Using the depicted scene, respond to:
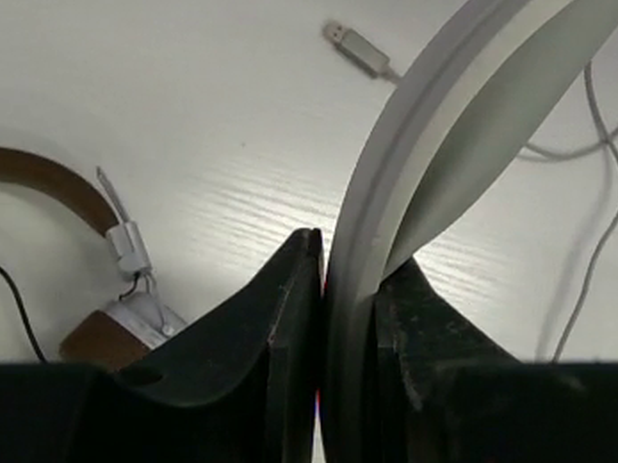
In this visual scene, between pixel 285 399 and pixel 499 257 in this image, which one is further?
pixel 499 257

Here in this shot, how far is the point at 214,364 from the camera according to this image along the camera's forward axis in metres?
0.082

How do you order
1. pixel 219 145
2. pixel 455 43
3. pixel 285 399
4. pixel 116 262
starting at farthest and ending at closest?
1. pixel 219 145
2. pixel 116 262
3. pixel 455 43
4. pixel 285 399

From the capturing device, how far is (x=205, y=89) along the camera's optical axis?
42.7cm

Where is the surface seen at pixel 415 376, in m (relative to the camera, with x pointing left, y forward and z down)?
(-0.011, 0.071, 0.015)

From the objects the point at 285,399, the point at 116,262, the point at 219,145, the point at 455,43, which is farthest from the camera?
the point at 219,145

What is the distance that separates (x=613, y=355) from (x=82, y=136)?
390mm

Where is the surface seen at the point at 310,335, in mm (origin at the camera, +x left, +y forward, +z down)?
(-1, 120, 17)

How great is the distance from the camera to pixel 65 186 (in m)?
0.368

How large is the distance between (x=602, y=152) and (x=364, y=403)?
46.7cm

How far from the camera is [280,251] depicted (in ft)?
0.432

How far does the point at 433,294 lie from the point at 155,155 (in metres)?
0.331

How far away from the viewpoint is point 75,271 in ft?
1.283

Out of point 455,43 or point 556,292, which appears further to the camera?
point 556,292

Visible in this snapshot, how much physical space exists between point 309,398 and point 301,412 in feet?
0.035

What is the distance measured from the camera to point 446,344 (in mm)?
86

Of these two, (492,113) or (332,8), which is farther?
(332,8)

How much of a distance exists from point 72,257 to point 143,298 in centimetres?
6.6

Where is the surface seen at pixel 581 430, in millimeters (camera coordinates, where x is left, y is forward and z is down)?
(-12, 31, 9)

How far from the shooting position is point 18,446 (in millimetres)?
34

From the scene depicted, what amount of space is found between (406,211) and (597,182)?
451 mm

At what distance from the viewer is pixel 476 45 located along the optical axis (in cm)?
10.5

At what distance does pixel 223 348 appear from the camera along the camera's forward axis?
0.288ft
